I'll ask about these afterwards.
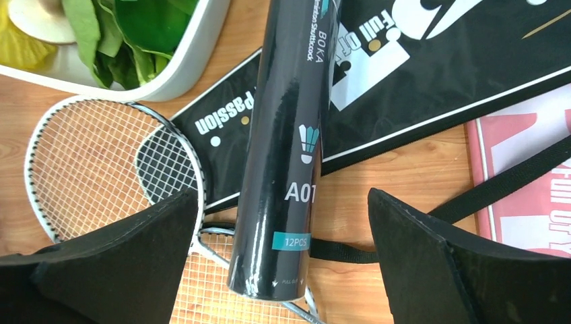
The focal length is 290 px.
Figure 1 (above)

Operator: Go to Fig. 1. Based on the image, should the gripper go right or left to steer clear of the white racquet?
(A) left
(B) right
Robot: (B) right
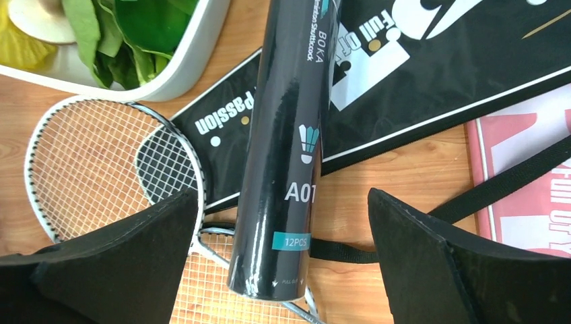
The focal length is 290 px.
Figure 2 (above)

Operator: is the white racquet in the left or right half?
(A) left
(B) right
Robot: (A) left
